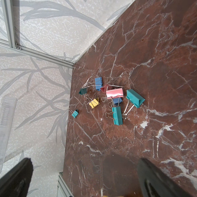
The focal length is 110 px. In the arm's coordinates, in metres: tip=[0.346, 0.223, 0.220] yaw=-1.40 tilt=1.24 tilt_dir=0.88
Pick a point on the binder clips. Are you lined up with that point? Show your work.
Binder clips: at (115, 93)
Where the gripper would land if it went straight down: (196, 152)
Offset right in the picture ≈ -0.144 m
Offset up in the picture ≈ 0.148 m
Picture right, in the arm's axes = (cos(yaw), sin(yaw)) = (cos(-1.40), sin(-1.40)) = (0.170, -0.985)
Picture up, in the arm's axes = (-sin(yaw), cos(yaw)) = (0.985, 0.170)
Move = offset right × picture right + offset up × picture up = -0.144 × (0.170, -0.985) + 0.148 × (0.985, 0.170) = (0.121, 0.167) m
Target = tip + move = (0.346, 0.223) + (0.121, 0.167) = (0.467, 0.390) m
Length of the move = √(0.121² + 0.167²) = 0.206 m
Lined up (within 0.02 m)? 0.206 ≥ 0.02, so no
